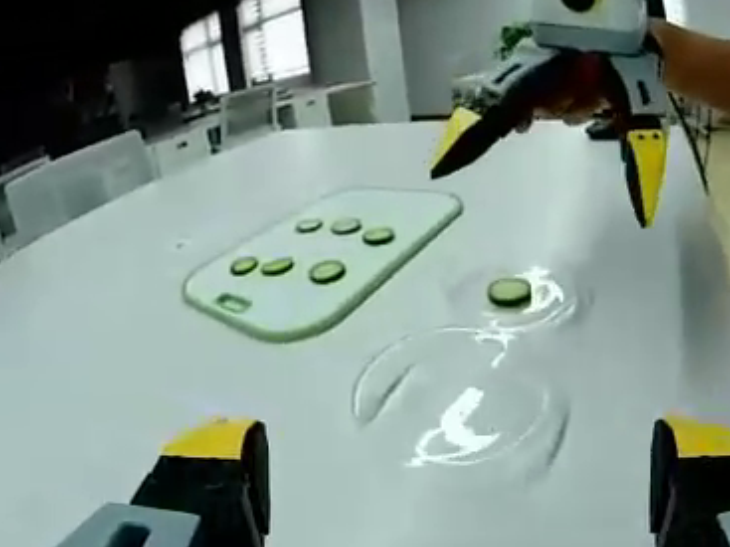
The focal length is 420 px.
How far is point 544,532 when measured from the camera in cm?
13.6

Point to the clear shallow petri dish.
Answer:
[510,299]

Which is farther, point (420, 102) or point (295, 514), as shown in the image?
point (420, 102)

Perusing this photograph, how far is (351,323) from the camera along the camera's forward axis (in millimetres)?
302

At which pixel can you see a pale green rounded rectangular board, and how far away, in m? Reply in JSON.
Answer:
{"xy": [321, 259], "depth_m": 0.391}

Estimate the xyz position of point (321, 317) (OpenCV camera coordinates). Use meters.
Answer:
(-0.032, 0.032, 0.305)

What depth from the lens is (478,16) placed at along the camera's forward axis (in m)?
4.07

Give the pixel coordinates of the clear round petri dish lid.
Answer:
(464, 408)

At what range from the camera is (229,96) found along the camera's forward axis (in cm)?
236.9

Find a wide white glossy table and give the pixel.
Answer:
(46, 392)

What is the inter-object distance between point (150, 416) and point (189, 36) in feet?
18.90

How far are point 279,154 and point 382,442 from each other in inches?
33.21

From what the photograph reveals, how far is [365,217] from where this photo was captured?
18.25 inches

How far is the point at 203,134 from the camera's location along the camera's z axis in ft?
7.98

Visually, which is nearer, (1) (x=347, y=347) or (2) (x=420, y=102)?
(1) (x=347, y=347)

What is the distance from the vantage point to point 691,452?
0.230 ft

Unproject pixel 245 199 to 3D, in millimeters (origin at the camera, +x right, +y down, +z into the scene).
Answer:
(-193, -110, 645)

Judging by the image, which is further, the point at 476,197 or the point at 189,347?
the point at 476,197

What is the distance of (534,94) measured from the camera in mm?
238

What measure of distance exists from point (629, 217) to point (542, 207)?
9.6 cm

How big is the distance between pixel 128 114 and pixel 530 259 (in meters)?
4.47
